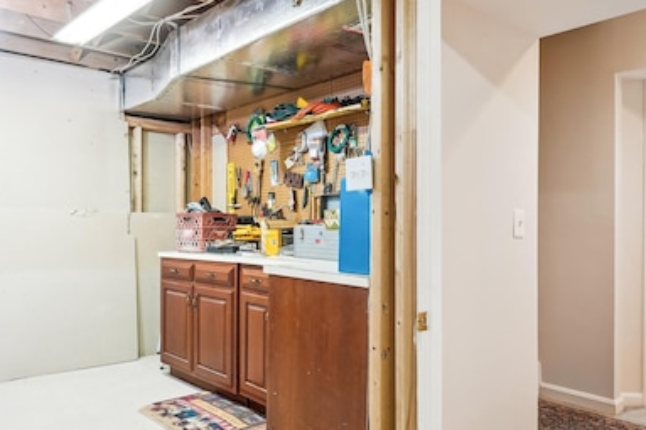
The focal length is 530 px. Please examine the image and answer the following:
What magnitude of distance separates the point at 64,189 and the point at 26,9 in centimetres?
147

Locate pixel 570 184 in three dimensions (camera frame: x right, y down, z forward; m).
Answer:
(1.64, -0.20, 3.68)

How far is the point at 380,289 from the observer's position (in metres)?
1.92

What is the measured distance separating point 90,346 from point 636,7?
4187 millimetres

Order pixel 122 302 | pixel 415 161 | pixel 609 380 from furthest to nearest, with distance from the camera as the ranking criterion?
pixel 122 302, pixel 609 380, pixel 415 161

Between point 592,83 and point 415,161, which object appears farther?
point 592,83

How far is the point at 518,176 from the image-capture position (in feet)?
8.56

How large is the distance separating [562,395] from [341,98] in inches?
97.9

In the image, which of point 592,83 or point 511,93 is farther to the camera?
point 592,83

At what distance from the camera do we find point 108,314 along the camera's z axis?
4299 mm

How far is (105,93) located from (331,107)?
2.14 m

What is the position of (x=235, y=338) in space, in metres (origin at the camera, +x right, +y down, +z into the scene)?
(-0.56, 0.78, 3.31)

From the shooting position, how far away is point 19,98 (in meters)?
3.95

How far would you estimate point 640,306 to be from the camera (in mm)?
3579

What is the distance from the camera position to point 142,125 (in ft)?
15.2

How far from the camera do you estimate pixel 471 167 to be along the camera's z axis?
233 centimetres

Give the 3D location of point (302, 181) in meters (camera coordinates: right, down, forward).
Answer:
(-0.16, -0.25, 3.91)

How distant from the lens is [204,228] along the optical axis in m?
3.89

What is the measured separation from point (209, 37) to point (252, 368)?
2.04 meters

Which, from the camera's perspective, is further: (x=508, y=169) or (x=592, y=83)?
(x=592, y=83)

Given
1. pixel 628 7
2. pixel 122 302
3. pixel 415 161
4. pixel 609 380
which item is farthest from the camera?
pixel 122 302

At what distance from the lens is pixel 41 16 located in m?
3.32

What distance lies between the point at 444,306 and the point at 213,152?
3.15 meters
